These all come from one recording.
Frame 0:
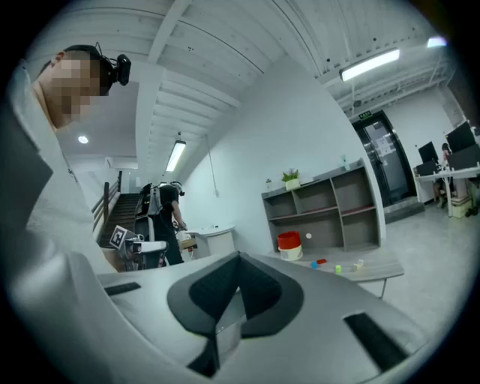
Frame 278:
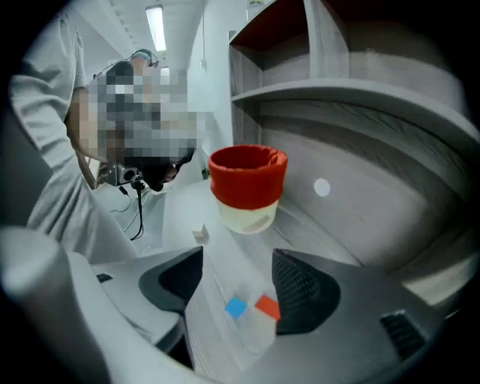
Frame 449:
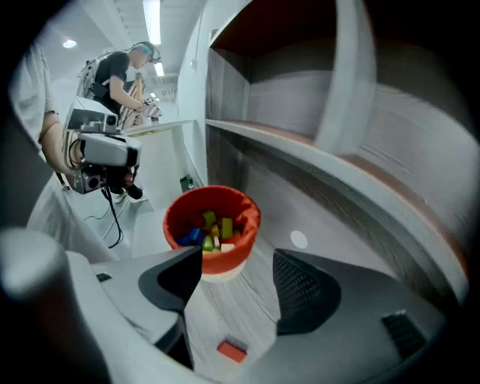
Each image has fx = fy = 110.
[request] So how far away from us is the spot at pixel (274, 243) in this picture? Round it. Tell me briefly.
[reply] Somewhere near 0.3 meters.
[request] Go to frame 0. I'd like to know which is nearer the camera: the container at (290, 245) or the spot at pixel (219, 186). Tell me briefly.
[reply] Pretty sure it's the container at (290, 245).
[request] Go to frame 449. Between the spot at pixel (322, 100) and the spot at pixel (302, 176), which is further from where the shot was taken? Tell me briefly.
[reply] The spot at pixel (302, 176), it's more distant.
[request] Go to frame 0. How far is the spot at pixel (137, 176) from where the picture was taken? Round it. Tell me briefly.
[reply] 2.5 meters from the camera.
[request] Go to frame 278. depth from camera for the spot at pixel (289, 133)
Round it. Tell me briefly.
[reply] Roughly 0.3 meters from the viewpoint.
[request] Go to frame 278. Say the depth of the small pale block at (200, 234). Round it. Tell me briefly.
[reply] Estimated at 0.3 meters.
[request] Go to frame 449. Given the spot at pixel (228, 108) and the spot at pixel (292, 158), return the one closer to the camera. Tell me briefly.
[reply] Looks like the spot at pixel (292, 158).
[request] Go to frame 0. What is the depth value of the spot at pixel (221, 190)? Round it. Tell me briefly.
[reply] Depth: 1.8 meters.
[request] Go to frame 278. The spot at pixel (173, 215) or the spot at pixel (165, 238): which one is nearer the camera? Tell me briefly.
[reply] The spot at pixel (165, 238) is nearer.
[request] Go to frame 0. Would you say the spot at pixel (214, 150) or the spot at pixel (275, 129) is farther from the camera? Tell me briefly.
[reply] The spot at pixel (214, 150) is farther.
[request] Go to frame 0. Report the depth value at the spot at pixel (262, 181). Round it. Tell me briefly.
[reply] About 1.2 meters from the camera.
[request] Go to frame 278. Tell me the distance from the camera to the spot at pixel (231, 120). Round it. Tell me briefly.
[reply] Its depth is about 0.4 meters.
